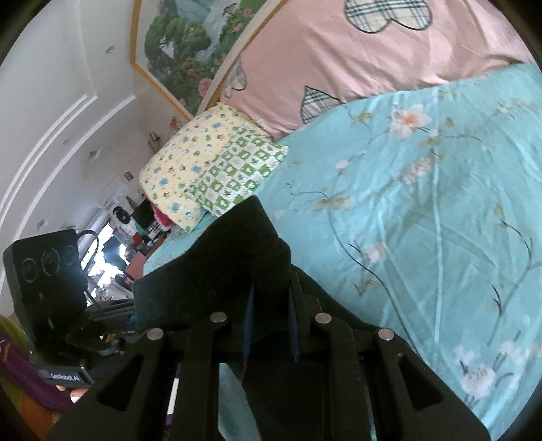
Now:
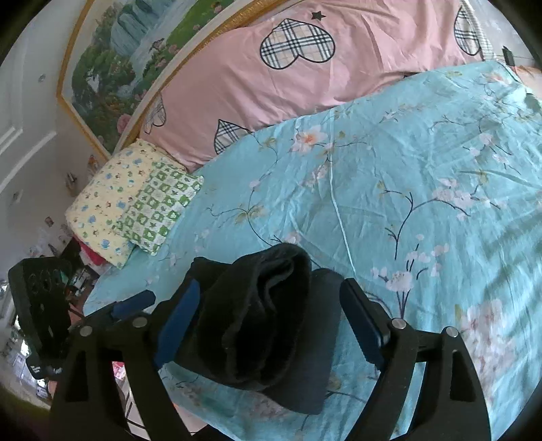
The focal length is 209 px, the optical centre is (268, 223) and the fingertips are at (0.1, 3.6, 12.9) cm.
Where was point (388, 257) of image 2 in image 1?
[482, 336]
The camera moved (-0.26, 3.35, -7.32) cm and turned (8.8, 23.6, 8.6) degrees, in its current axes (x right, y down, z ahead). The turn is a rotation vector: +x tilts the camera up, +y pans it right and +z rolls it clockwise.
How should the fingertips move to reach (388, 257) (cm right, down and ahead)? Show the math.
Same point in image 1: (482, 336)
Lens distortion: too large to triangulate
Depth ~ 17.5 cm
Right of the camera ~ 11.5 cm
Down from the camera ~ 3.2 cm
Offset = (right, down, depth) - fingertips = (11.5, 3.2, 17.5) - (0.1, 3.6, 12.9) = (11.4, -0.4, 4.6) cm
Between the fingers? no
